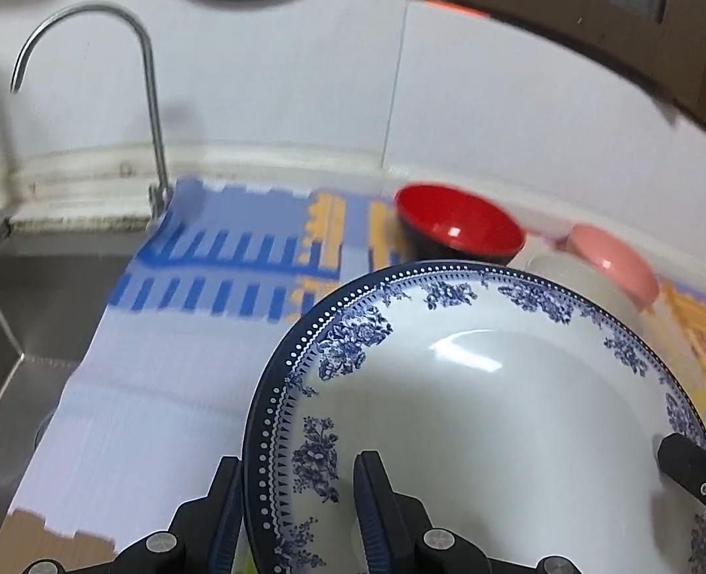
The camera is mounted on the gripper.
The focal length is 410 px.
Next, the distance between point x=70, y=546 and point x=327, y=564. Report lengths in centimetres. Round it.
16 centimetres
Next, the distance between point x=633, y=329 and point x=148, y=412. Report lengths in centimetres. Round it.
39 centimetres
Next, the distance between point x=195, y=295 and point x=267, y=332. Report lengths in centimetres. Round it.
7 centimetres
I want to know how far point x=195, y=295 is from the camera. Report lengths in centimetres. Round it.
30 centimetres
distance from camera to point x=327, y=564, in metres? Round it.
0.09 metres
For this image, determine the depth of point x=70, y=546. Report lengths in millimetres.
141 millimetres
